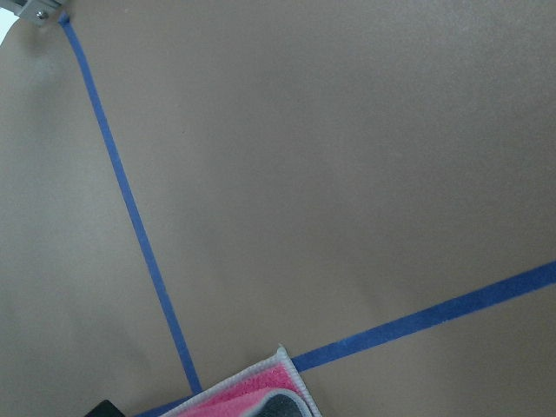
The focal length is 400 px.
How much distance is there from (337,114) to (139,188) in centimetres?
17.6

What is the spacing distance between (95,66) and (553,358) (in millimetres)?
395

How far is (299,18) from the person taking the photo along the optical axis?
26.7 centimetres

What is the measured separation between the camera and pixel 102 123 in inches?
13.88

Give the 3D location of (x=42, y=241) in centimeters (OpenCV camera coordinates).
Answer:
(-22.9, 3.3, 38.9)

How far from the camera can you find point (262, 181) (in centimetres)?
27.7

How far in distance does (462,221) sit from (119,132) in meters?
0.28

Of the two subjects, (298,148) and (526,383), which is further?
(298,148)

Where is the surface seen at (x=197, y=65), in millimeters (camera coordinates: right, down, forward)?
(-61, -108, 306)

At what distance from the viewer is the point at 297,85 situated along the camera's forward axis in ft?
0.88

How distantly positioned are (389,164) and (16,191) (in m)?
0.38

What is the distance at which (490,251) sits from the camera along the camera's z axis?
0.21m

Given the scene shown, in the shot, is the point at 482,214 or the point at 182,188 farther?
the point at 182,188

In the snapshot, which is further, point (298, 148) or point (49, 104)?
point (49, 104)

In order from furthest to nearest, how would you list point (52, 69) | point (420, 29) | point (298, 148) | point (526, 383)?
1. point (52, 69)
2. point (298, 148)
3. point (420, 29)
4. point (526, 383)

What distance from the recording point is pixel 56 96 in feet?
1.25

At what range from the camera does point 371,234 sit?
242mm

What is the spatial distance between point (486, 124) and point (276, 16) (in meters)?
0.15

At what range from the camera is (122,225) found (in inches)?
13.33

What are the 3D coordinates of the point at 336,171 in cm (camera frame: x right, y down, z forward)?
(3.7, -2.2, 25.3)

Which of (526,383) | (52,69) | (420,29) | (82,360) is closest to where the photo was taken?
(526,383)

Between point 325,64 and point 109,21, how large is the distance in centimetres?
21.4

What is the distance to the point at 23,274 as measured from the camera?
0.40 metres
